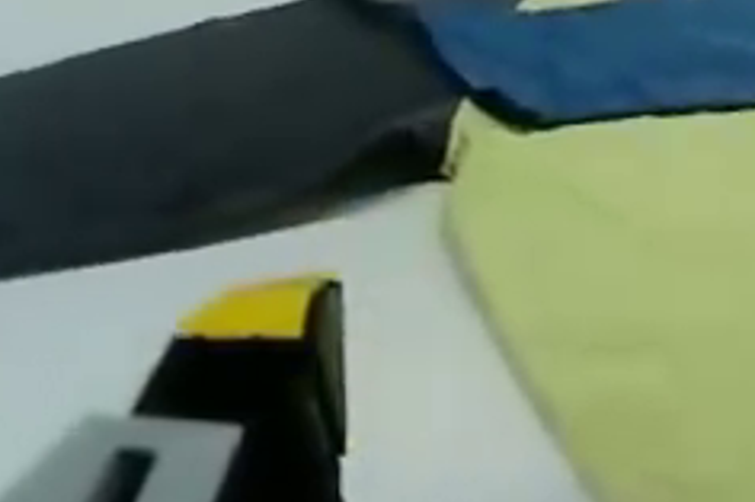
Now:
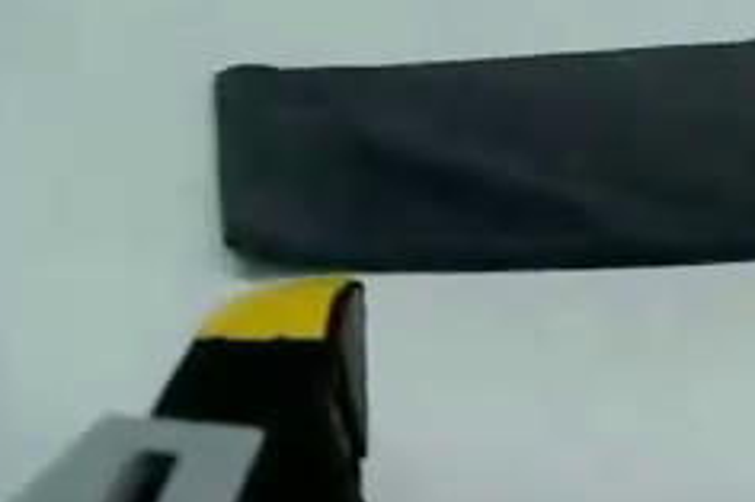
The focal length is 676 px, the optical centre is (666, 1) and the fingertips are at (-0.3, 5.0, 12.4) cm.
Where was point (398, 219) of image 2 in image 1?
out of view
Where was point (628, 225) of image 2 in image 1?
[61, 231]
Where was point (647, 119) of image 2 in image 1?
[76, 127]
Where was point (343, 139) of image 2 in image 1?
out of view
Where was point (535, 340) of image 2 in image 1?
out of view
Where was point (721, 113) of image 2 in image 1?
[142, 108]
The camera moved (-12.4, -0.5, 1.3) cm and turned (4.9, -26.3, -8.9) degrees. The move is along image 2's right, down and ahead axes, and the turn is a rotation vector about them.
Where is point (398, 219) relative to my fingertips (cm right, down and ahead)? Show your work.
In image 1: out of view, so can't triangulate
Estimated depth ≈ 18.1 cm
Right of the camera ≈ -7.9 cm
Down from the camera ≈ 6.4 cm
Offset = (right, down, depth) − fingertips = (-7.9, 6.4, 18.1) − (-0.3, 5.0, 12.4) = (-7.6, 1.4, 5.7) cm
Between the fingers? no
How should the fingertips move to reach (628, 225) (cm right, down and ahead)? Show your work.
In image 1: (61, 231)
Lens distortion: too large to triangulate
Estimated depth ≈ 20.4 cm
Right of the camera ≈ -1.2 cm
Down from the camera ≈ 7.0 cm
Offset = (right, down, depth) − fingertips = (-1.2, 7.0, 20.4) − (-0.3, 5.0, 12.4) = (-0.9, 2.0, 8.0) cm
Between the fingers? no
